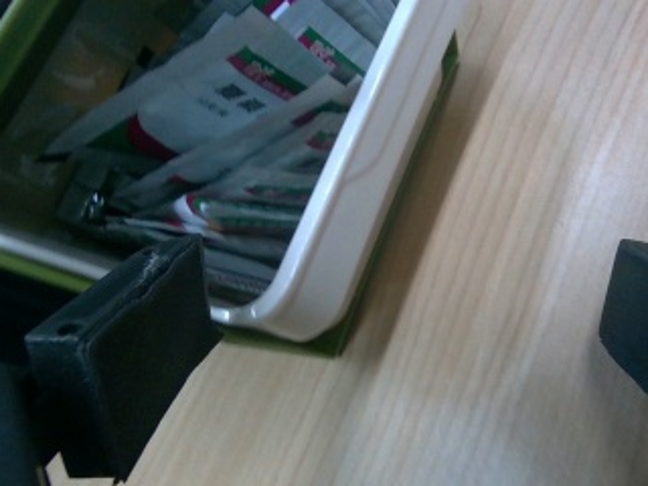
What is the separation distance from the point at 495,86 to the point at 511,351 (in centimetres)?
10.5

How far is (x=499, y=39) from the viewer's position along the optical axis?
0.18m

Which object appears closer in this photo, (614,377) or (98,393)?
(98,393)

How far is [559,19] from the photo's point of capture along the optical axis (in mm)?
158

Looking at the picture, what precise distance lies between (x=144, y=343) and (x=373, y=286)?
0.361 ft

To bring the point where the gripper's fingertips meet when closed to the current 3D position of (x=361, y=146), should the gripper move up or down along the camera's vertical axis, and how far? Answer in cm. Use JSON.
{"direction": "up", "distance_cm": 3.3}

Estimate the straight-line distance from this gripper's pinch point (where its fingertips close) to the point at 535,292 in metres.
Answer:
0.04

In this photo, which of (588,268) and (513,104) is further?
(513,104)

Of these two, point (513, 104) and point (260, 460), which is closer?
point (513, 104)

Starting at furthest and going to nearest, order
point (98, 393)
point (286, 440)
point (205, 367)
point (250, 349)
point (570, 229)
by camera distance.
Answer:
1. point (205, 367)
2. point (250, 349)
3. point (286, 440)
4. point (570, 229)
5. point (98, 393)

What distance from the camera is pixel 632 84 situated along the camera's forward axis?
0.13 meters

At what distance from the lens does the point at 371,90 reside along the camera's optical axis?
0.12m

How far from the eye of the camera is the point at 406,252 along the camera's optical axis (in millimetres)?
167

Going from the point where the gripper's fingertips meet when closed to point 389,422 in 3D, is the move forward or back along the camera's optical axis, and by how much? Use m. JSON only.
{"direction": "forward", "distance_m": 0.030}

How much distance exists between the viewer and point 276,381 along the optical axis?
0.19 m

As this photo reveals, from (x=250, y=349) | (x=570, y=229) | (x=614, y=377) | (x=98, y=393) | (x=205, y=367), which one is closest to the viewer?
(x=98, y=393)

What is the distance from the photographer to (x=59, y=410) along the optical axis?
0.211 feet

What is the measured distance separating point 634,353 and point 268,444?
0.465 feet

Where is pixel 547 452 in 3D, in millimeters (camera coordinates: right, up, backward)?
(56, -53, -106)

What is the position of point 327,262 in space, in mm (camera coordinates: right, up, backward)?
(1, -5, -116)

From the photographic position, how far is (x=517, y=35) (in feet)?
0.56

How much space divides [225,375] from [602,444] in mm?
168

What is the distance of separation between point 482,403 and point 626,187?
2.92 inches

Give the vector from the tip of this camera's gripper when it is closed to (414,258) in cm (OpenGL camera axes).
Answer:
(1.4, 0.2, -5.1)

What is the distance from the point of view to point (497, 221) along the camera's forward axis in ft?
0.47

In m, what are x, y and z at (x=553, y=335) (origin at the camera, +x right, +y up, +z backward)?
(0.063, -0.025, -0.116)
